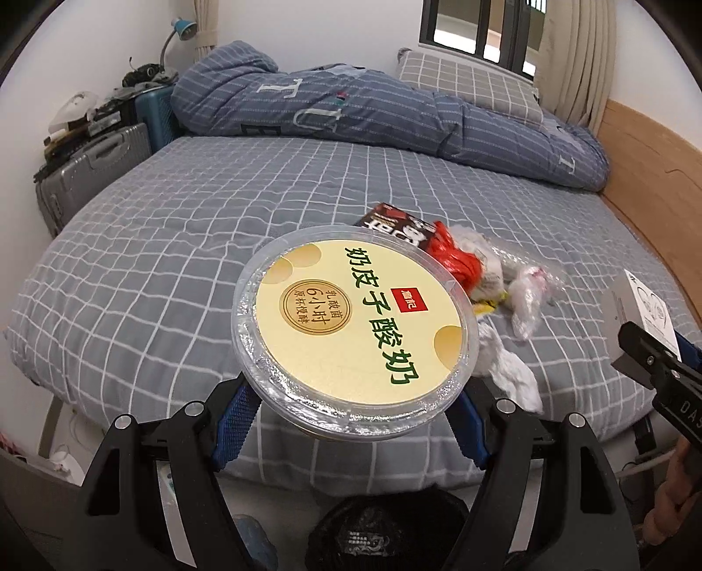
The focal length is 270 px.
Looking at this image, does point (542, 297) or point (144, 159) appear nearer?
point (542, 297)

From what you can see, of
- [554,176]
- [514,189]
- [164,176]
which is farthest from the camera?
[554,176]

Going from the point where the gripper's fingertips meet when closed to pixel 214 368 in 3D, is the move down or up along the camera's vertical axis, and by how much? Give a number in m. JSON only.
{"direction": "down", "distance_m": 0.038}

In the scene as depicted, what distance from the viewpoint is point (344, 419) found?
6.5cm

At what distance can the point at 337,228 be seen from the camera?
0.116 meters

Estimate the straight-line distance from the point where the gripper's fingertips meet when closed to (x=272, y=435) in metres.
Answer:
0.119

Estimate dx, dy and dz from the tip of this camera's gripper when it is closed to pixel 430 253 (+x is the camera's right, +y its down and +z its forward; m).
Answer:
(0.086, -0.071, 0.141)

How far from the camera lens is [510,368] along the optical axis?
213mm

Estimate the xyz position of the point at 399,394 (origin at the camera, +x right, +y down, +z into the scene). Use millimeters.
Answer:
(14, 29, 70)

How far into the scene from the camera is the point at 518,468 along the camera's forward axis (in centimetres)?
4.5

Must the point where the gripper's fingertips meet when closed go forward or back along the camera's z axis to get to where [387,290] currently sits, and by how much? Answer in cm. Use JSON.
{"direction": "back", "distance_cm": 3.5}

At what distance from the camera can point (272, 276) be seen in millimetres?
89

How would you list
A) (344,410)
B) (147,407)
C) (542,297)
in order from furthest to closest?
(542,297) > (147,407) > (344,410)

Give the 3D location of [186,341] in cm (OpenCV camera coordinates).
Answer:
(-16.4, 5.3, 23.4)

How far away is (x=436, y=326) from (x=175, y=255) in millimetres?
348

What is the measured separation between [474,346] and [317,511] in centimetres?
22.3

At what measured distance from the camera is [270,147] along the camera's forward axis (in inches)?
27.78

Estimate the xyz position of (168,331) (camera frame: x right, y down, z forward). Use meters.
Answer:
(-0.188, 0.045, 0.235)

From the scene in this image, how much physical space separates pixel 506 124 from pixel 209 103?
1.055 metres

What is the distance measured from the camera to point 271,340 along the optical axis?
73 millimetres

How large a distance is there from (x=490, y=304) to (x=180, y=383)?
355 millimetres

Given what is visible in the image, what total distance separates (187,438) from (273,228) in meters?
0.354

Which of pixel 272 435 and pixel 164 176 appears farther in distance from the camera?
pixel 164 176

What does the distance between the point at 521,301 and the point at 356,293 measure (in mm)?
262

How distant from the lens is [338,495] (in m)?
0.191

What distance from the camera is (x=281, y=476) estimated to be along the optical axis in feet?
0.617

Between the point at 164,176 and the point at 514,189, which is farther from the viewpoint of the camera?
the point at 514,189
